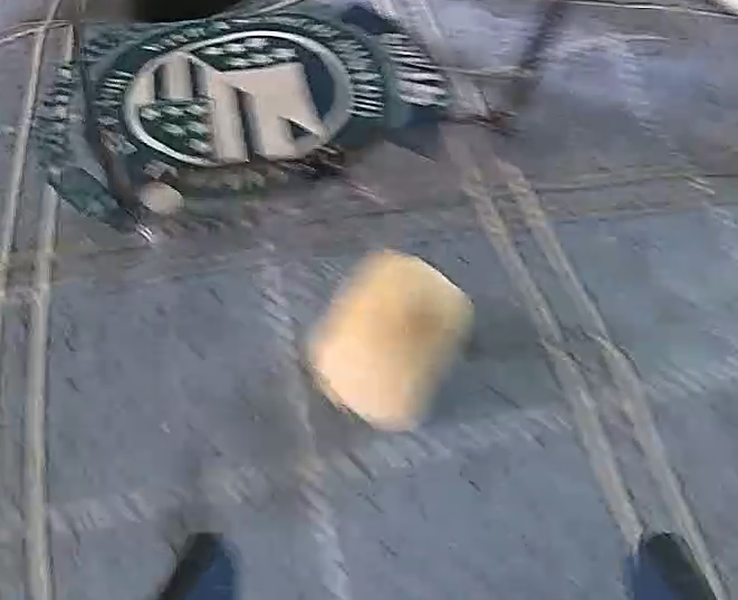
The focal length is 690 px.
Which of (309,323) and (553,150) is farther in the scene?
(553,150)

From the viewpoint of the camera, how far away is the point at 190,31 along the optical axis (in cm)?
28.1

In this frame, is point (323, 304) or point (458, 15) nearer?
point (323, 304)

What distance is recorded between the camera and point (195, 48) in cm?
27.4

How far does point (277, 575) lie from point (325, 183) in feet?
0.419

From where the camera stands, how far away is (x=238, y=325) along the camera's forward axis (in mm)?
187

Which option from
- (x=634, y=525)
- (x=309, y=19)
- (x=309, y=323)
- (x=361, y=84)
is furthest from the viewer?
(x=309, y=19)

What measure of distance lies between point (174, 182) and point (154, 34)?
10.3 centimetres

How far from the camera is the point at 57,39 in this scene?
0.275 m

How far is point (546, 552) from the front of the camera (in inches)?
5.84

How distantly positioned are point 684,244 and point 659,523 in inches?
3.98

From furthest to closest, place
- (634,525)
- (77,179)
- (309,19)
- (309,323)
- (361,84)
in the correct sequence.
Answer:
(309,19), (361,84), (77,179), (309,323), (634,525)

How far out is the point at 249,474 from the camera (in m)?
0.160

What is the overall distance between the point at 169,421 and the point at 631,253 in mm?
148

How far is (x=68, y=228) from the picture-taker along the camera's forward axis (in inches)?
8.15

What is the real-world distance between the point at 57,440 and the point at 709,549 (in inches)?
6.63

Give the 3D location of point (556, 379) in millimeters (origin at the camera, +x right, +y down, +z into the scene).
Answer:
(50, 21, 178)

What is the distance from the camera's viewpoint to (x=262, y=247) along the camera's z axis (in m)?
0.206

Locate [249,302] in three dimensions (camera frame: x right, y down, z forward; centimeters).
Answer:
(-3.4, 0.0, 19.2)

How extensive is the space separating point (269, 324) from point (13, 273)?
8.6 centimetres

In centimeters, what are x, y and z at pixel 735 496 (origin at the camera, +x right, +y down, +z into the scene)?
(9.5, 5.0, 15.6)

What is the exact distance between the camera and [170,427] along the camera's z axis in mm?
167
